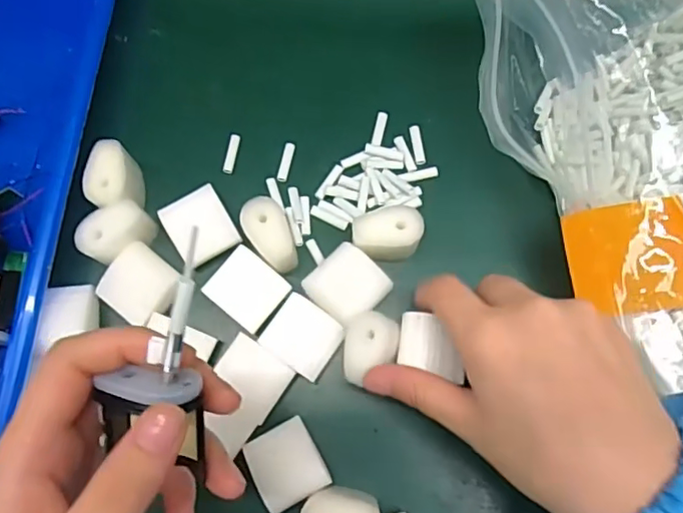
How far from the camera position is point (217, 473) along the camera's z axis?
0.205 metres

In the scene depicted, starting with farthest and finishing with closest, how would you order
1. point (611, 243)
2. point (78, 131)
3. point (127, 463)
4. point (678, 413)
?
point (78, 131) > point (611, 243) > point (678, 413) > point (127, 463)

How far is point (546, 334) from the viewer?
233 millimetres

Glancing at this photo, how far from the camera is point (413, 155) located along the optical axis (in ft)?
1.113

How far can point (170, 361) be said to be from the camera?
0.188 meters

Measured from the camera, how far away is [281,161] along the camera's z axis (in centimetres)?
34.0

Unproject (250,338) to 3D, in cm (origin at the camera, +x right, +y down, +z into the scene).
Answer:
(-4.7, 4.2, 30.3)

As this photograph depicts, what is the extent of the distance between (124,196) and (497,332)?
0.658 ft

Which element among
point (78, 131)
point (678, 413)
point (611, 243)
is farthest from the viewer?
point (78, 131)

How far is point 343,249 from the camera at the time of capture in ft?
1.014

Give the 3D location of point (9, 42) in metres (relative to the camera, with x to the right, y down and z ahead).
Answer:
(-0.204, -0.131, 0.359)

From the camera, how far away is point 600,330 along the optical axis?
0.235 m

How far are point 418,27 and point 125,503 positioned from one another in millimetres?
300

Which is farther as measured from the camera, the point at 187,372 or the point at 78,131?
the point at 78,131

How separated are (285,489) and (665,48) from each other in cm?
31.5

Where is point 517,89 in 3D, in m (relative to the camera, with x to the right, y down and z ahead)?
(0.097, -0.092, 0.323)

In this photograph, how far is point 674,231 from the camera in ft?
0.938

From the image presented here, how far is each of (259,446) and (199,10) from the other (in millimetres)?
265

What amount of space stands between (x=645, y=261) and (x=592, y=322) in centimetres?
7.5

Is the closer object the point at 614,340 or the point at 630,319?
the point at 614,340

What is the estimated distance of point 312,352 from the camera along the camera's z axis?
30.2 cm

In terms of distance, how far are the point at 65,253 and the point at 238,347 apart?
103 mm
